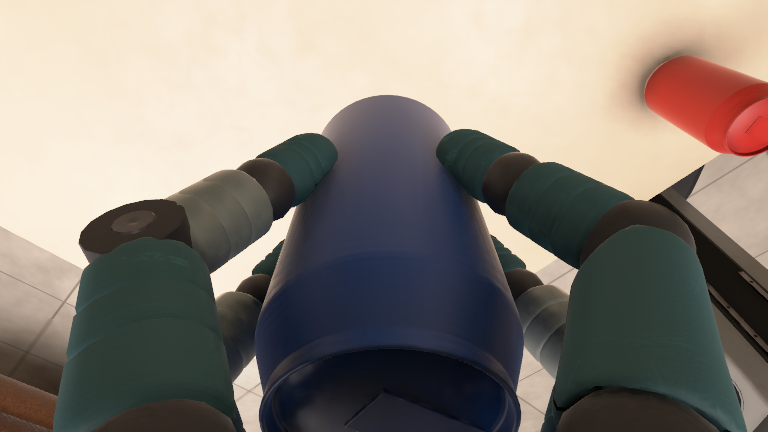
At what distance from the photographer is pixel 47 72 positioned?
0.400 m

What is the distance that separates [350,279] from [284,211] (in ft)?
0.118

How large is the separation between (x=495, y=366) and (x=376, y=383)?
0.021 m

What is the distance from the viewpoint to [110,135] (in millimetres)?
437

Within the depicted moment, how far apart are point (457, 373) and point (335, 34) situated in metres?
0.373

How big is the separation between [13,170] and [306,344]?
570 mm

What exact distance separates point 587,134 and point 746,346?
1.558 feet

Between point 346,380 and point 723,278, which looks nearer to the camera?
point 346,380

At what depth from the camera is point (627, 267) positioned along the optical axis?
0.061 meters

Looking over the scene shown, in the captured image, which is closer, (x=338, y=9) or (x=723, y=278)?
(x=338, y=9)

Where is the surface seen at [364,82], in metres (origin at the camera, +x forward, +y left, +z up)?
(0.406, 0.019, 0.133)

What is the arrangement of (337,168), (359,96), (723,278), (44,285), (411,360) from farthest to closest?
1. (44,285)
2. (723,278)
3. (359,96)
4. (337,168)
5. (411,360)

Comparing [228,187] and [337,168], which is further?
[337,168]

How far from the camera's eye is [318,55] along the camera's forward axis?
0.392m

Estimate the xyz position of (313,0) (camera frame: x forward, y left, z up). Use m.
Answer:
(0.366, 0.063, 0.194)

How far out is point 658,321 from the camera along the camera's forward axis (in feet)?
0.168

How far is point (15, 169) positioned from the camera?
0.460 metres

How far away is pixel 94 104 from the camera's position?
0.418m

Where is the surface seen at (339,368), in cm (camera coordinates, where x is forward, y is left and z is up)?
(7.0, 0.8, -2.6)

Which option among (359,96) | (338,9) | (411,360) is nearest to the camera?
(411,360)

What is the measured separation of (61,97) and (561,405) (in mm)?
525

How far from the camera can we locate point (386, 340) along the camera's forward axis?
0.206ft

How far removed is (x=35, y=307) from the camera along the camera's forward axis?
169.0 centimetres
